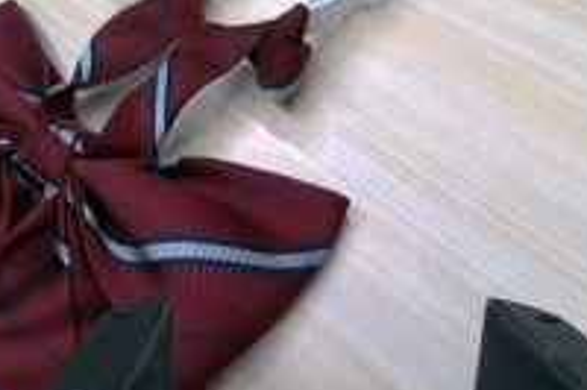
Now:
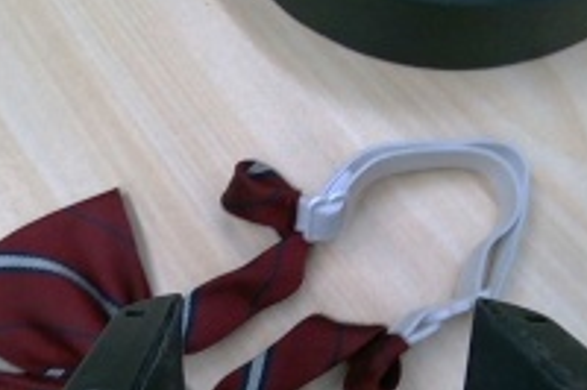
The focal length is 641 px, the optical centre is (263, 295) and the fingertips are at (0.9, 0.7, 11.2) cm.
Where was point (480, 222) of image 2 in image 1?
out of view
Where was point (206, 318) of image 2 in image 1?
[110, 56]
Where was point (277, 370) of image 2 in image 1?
[182, 77]
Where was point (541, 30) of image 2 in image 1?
out of view
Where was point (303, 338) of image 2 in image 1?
[202, 44]
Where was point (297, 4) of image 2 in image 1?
out of view
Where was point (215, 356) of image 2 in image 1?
[122, 82]
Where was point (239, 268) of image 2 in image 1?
[134, 4]
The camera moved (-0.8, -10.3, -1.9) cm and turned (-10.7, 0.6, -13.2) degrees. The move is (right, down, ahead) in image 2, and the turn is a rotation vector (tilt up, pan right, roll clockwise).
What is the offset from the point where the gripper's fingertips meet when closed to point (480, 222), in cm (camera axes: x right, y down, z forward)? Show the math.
In image 1: out of view, so can't triangulate
Depth by eye ≈ 17.7 cm
Right of the camera = (x - centre x) · depth / focal length = (480 - 263) · 17.7 / 641 = 6.0 cm
Down from the camera = (y - centre y) · depth / focal length = (222 - 295) · 17.7 / 641 = -2.0 cm
Offset = (right, down, depth) - fingertips = (6.0, -2.0, 17.7) - (0.9, 0.7, 11.2) = (5.1, -2.7, 6.5) cm
Between the fingers? no
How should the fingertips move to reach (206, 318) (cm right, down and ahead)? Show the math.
In image 1: (110, 56)
Lens distortion: small
With the camera's turn undone = (110, 56) rotated by (10.7, -0.6, 13.2) degrees = (167, -126)
Shift in y = -126 - 318 = -444 px
Pixels from centre = -126 - 295 = -421 px
Depth = (focal length · move down - pixels from centre · move ahead) / shift = (641 · (-10.3) - (-421) · (-1.9)) / (-444) = (-6602.3 - 799.9) / (-444) = -7402.2 / (-444) = 16.7 cm
Right of the camera = (x - centre x) · depth / focal length = (206 - 263) · 16.7 / 641 = -1.5 cm
Down from the camera = (y - centre y) · depth / focal length = (318 - 295) · 16.7 / 641 = 0.6 cm
Offset = (right, down, depth) - fingertips = (-1.5, 0.6, 16.7) - (0.9, 0.7, 11.2) = (-2.4, -0.1, 5.5) cm
Between the fingers? no
